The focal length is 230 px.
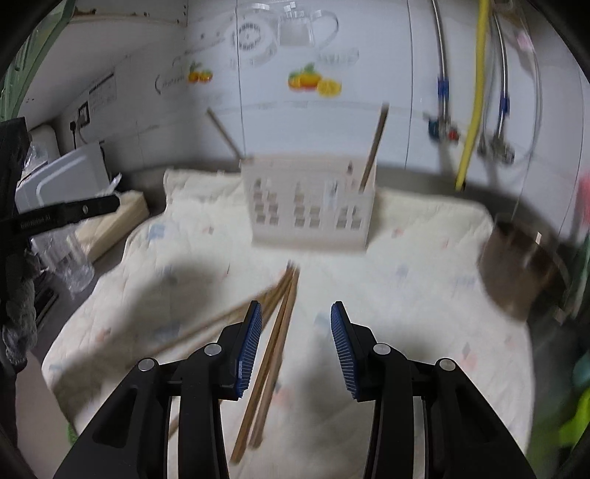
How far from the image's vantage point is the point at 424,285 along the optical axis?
11.41 inches

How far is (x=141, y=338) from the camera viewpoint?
229 millimetres

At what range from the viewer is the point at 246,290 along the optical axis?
303 mm

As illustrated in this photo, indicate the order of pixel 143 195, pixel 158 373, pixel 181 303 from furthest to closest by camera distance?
pixel 143 195 → pixel 181 303 → pixel 158 373

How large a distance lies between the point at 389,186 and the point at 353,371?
0.40 meters

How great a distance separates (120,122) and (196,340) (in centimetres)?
64.6

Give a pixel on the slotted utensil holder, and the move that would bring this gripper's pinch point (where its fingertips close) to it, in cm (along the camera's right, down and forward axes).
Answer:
[310,206], offset (2.1, -9.8, 18.8)

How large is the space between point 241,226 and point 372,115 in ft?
1.08

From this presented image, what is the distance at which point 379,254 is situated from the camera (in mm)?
354

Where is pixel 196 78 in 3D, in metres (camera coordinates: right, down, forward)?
(-0.211, -0.373, 0.351)

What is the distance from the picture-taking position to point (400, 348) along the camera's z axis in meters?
0.22

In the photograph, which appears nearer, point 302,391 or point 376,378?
point 376,378

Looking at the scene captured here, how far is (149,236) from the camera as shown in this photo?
0.40m

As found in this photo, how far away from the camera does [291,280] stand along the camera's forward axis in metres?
0.31

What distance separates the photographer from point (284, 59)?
310mm

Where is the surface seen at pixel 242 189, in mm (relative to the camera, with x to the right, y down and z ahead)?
(-107, -125, 444)

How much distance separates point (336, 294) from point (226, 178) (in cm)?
31.9

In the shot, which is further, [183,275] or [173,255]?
[173,255]
